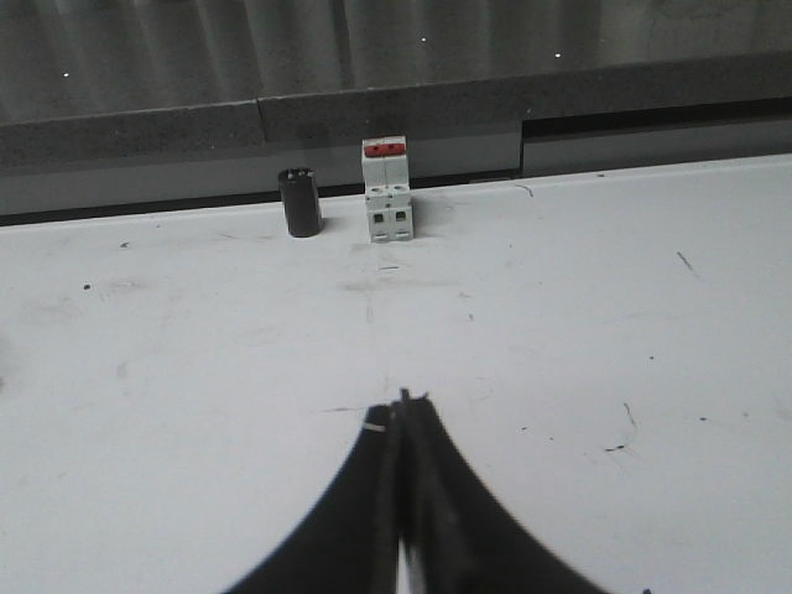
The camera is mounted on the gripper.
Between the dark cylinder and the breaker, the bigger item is the breaker.
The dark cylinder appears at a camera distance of 49.1 cm.
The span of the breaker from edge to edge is 3.5 cm.
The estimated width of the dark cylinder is 2.9 cm.
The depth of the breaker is 46.9 cm.
